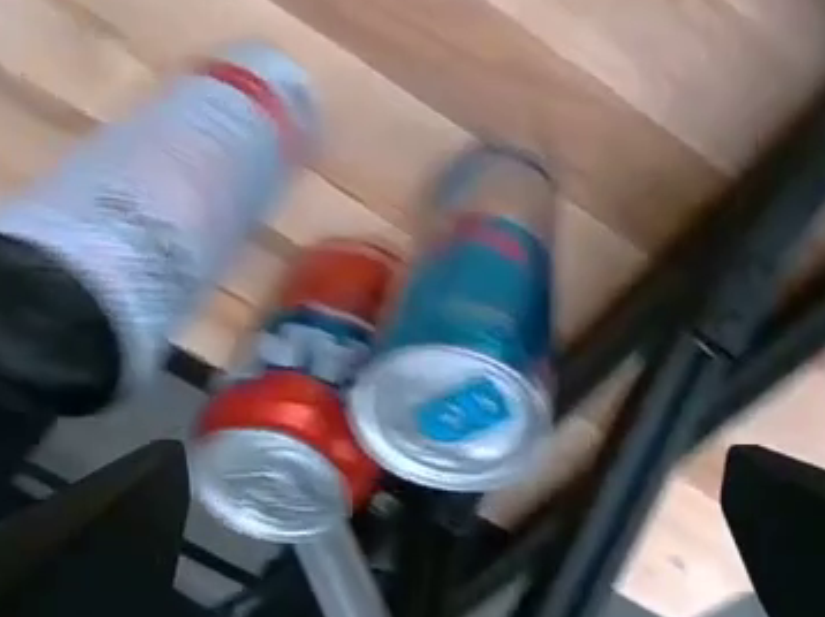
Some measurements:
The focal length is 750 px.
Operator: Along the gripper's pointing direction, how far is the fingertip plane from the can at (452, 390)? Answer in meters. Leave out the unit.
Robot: 0.086
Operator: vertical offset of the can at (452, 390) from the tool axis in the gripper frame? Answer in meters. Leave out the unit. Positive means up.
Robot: -0.026
